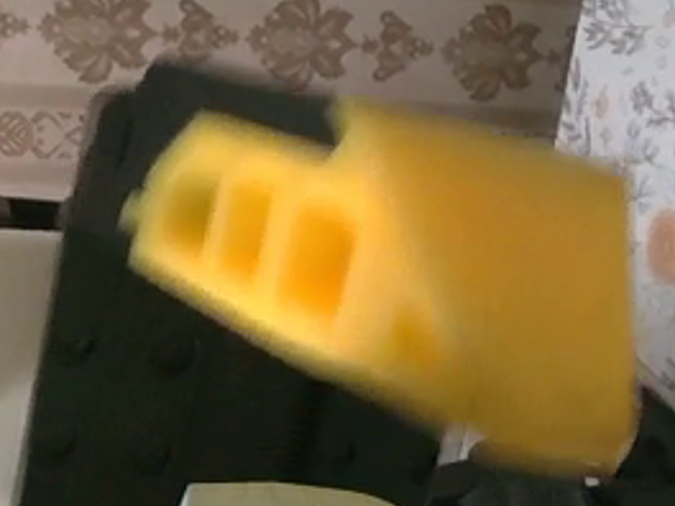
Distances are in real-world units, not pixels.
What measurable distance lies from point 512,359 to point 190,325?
67mm

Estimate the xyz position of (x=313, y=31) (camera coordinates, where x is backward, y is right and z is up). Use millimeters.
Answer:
(-670, -17, 148)

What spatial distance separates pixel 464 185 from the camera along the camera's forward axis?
0.328 ft

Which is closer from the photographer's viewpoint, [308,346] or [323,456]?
[308,346]

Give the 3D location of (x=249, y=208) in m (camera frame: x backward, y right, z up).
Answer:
(-0.113, -0.010, 0.005)

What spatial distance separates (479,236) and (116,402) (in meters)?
0.075

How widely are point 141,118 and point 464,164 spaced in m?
0.070

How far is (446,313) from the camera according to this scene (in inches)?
3.80

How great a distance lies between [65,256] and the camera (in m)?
0.153

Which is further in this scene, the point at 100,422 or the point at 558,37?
the point at 558,37

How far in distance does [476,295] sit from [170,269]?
4.2cm

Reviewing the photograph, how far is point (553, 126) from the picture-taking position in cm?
74.0

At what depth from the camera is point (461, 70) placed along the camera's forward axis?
0.706m

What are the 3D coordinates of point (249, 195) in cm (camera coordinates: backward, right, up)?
(-11.3, -1.0, 0.7)

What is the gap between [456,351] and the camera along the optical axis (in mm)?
97

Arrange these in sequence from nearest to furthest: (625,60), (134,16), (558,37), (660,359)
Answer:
(660,359), (625,60), (134,16), (558,37)

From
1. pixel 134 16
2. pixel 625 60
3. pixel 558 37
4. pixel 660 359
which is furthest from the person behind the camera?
pixel 558 37

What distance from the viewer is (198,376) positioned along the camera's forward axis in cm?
15.4

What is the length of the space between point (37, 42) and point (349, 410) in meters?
0.530

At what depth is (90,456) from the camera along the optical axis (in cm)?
15.1

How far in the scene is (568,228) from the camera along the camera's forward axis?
0.333 ft

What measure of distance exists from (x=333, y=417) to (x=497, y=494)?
30.0 centimetres

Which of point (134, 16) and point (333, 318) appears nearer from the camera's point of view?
point (333, 318)
